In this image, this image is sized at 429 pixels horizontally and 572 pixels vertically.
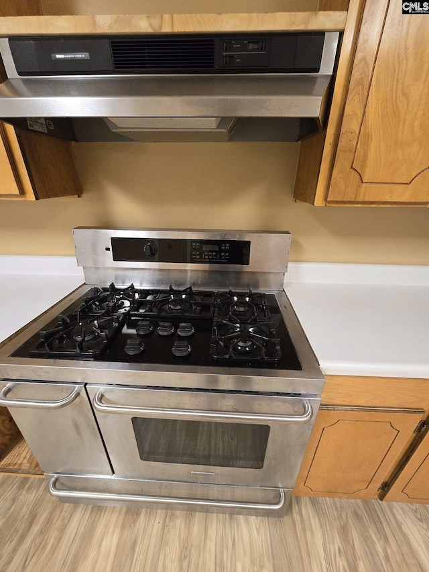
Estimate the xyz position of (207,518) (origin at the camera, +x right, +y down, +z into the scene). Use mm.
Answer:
(-31, 1014, 1097)

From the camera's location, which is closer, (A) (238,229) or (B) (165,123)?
(B) (165,123)

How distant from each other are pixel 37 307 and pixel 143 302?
422 mm

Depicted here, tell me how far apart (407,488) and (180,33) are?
182cm

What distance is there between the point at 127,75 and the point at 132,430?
3.55 feet

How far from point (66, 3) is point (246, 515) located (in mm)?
2162

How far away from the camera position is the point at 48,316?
0.95 metres

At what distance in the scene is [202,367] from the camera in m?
0.73

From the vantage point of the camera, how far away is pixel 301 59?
0.69 m

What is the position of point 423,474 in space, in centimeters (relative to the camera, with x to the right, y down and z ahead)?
(83, 75, 100)

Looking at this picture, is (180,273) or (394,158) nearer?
(394,158)

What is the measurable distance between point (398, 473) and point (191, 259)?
1.22 meters

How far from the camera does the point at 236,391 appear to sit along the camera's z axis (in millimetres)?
733

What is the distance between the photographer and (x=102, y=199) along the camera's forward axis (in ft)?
3.91

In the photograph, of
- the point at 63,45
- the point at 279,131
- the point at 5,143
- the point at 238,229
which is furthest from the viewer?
the point at 238,229

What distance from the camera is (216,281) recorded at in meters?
1.17

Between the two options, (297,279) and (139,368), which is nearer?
(139,368)

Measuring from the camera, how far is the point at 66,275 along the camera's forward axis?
51.1 inches

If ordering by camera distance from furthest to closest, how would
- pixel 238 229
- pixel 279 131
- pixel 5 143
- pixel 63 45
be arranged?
pixel 238 229, pixel 279 131, pixel 5 143, pixel 63 45

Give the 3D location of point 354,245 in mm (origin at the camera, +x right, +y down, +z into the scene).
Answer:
(682, -199, 1224)

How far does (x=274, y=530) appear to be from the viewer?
3.49 ft

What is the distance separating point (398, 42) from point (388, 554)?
5.80ft

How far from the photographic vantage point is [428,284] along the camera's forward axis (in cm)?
123
